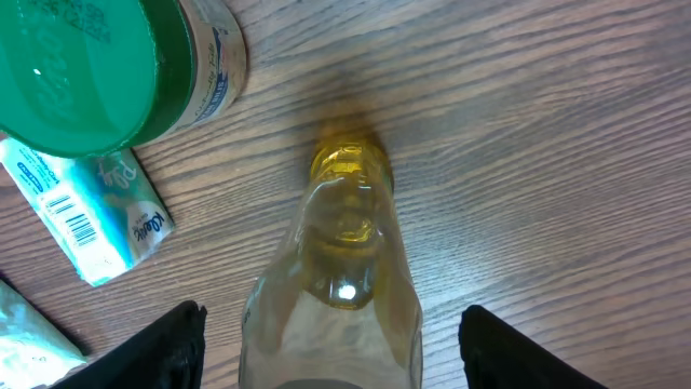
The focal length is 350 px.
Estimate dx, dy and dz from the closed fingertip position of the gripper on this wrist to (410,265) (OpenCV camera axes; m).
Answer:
(0.041, 0.009, 0.117)

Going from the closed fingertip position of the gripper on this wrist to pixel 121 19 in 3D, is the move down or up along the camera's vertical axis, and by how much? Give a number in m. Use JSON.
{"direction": "up", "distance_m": 0.083}

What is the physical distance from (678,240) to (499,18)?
0.533ft

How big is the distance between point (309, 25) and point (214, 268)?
154mm

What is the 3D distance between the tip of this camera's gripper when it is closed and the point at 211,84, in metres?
0.100

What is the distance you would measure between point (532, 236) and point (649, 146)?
0.238 ft

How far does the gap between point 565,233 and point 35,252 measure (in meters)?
0.330

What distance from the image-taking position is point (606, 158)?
18.3cm

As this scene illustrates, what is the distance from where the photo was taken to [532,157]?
185mm

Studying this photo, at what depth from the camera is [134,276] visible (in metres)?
0.228

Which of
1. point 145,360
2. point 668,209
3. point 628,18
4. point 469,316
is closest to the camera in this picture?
point 145,360

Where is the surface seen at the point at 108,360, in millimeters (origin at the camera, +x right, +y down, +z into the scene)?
(-43, 30, 63)

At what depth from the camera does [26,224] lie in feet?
0.718

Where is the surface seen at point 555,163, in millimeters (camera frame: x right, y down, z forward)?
(113, -15, 185)

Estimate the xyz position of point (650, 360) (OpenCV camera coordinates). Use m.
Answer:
(0.200, 0.109, 0.226)

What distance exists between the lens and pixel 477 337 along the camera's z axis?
84 millimetres

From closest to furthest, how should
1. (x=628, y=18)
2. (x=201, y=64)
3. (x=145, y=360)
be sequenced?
(x=145, y=360) < (x=201, y=64) < (x=628, y=18)

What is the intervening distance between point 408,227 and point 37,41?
17.5cm

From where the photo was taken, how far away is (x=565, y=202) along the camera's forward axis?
192 mm

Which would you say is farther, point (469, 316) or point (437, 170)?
point (437, 170)

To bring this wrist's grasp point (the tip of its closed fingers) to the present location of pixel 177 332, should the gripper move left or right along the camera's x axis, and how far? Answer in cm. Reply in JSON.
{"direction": "left", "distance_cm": 3.7}

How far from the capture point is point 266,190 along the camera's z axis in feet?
0.659

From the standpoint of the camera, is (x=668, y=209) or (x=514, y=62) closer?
(x=514, y=62)

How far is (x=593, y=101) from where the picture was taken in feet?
0.569

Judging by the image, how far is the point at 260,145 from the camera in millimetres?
192

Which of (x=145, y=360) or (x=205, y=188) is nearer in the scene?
(x=145, y=360)

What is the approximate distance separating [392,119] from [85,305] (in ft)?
0.789
